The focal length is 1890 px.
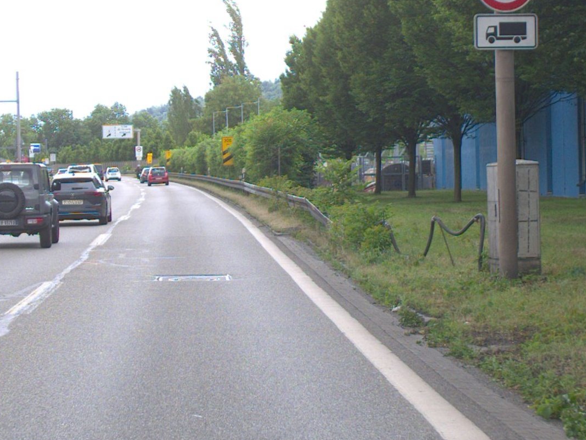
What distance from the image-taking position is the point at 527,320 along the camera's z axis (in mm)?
17928

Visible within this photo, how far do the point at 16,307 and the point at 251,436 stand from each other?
10.6 meters

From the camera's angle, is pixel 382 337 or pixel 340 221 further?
pixel 340 221

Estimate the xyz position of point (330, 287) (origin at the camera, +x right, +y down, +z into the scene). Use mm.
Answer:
(489, 882, 24840)

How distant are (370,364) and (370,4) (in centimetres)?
5245

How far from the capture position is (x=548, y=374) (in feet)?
44.6

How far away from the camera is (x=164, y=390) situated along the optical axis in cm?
1325

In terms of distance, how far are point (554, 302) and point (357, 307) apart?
2.41m

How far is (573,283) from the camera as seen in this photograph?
884 inches

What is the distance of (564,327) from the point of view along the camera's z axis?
1739cm

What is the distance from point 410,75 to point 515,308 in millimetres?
46947

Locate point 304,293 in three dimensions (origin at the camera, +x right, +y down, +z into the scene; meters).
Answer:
(0.14, 0.92, 23.79)

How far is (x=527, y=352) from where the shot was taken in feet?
51.2

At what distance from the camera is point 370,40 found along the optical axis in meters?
67.4

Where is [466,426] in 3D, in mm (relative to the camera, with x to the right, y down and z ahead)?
(1058, 1249, 11575)

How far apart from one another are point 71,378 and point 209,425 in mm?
2789

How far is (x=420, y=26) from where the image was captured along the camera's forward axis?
55.2 meters

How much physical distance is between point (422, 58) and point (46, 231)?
3116 cm

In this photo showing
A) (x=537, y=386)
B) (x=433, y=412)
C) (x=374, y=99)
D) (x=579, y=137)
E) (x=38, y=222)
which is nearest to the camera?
(x=433, y=412)

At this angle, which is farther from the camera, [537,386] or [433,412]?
[537,386]

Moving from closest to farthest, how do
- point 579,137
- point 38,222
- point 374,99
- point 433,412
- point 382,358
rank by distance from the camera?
point 433,412 → point 382,358 → point 38,222 → point 374,99 → point 579,137

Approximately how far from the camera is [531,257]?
2257 centimetres

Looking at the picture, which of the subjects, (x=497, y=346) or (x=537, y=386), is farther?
(x=497, y=346)
